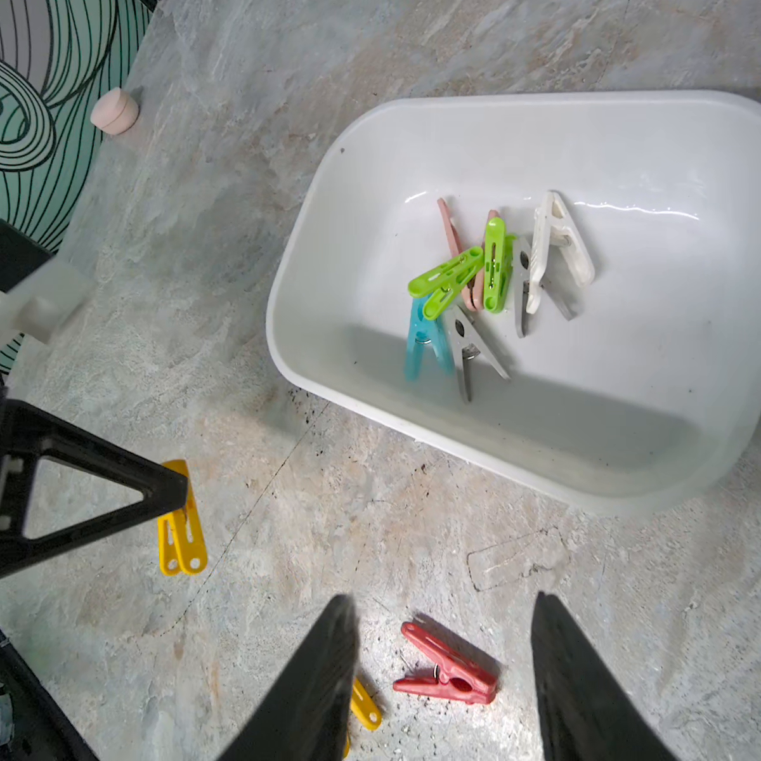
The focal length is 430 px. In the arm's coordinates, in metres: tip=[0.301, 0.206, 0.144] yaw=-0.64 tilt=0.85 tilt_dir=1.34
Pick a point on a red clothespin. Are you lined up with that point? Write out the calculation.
Red clothespin: pixel (463, 683)
Spot straight below the gripper: (548, 564)
Error right in the picture ≈ -0.046 m
Error up in the picture ≈ -0.054 m
Picture right, in the arm's axes = (cos(yaw), sin(yaw)) = (cos(-0.64), sin(-0.64)) = (0.802, -0.597)
Picture up, in the arm's axes = (-sin(yaw), cos(yaw)) = (0.597, 0.802)
Move = error right · picture right + error up · picture up = -0.046 · (0.802, -0.597) + (-0.054) · (0.597, 0.802) = (-0.069, -0.016) m
New position = tip + move = (0.301, 0.206) + (-0.069, -0.016) = (0.232, 0.190) m
Length of the move = √((-0.069)² + (-0.016)²) = 0.071 m
Lined up (within 0.02 m)? 0.071 ≥ 0.02, so no
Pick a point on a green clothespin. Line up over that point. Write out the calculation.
Green clothespin: pixel (496, 244)
Spot straight below the gripper: (548, 564)
Error right in the picture ≈ -0.013 m
Error up in the picture ≈ 0.161 m
Picture right, in the arm's axes = (cos(yaw), sin(yaw)) = (cos(-0.64), sin(-0.64)) = (0.802, -0.597)
Picture up, in the arm's axes = (-sin(yaw), cos(yaw)) = (0.597, 0.802)
Move = error right · picture right + error up · picture up = -0.013 · (0.802, -0.597) + 0.161 · (0.597, 0.802) = (0.086, 0.137) m
New position = tip + move = (0.301, 0.206) + (0.086, 0.137) = (0.387, 0.343) m
Length of the move = √(0.086² + 0.137²) = 0.162 m
Lined up before moving (within 0.02 m)? 0.162 ≥ 0.02, so no
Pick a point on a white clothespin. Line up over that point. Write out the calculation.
White clothespin: pixel (556, 231)
Spot straight below the gripper: (548, 564)
Error right in the picture ≈ 0.019 m
Error up in the picture ≈ 0.169 m
Picture right, in the arm's axes = (cos(yaw), sin(yaw)) = (cos(-0.64), sin(-0.64)) = (0.802, -0.597)
Picture up, in the arm's axes = (-sin(yaw), cos(yaw)) = (0.597, 0.802)
Move = error right · picture right + error up · picture up = 0.019 · (0.802, -0.597) + 0.169 · (0.597, 0.802) = (0.116, 0.124) m
New position = tip + move = (0.301, 0.206) + (0.116, 0.124) = (0.417, 0.330) m
Length of the move = √(0.116² + 0.124²) = 0.170 m
Lined up before moving (within 0.02 m)? 0.170 ≥ 0.02, so no
